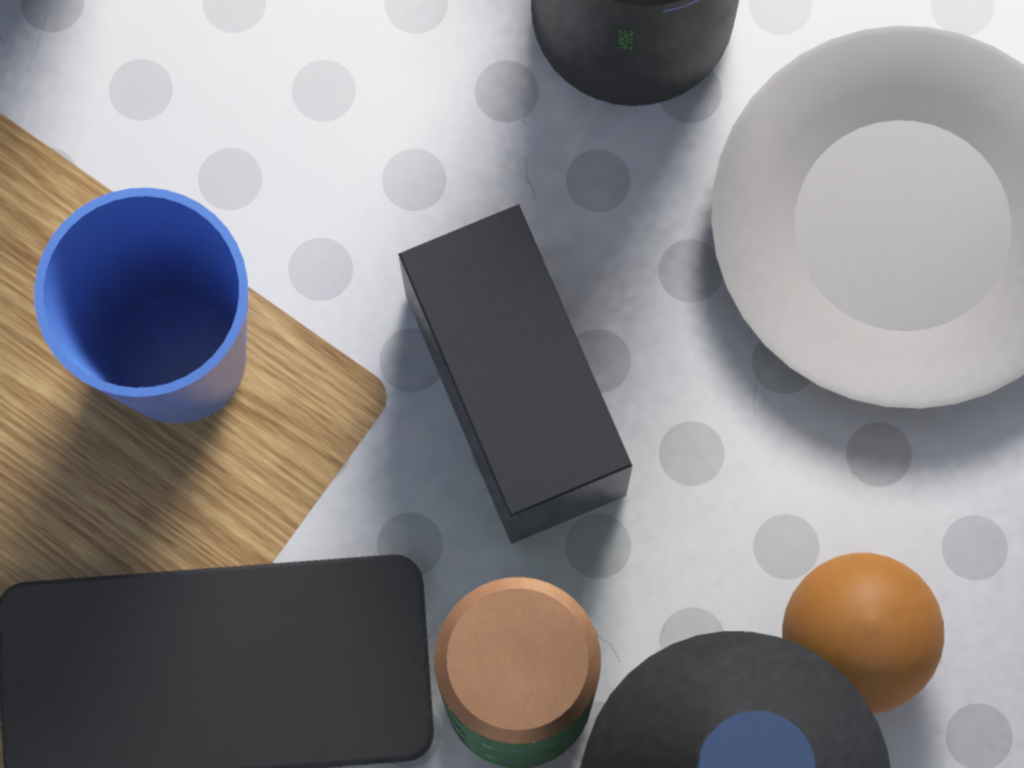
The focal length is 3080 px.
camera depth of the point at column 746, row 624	111 cm
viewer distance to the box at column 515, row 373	106 cm
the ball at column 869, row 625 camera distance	105 cm
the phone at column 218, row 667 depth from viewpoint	110 cm
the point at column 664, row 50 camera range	108 cm
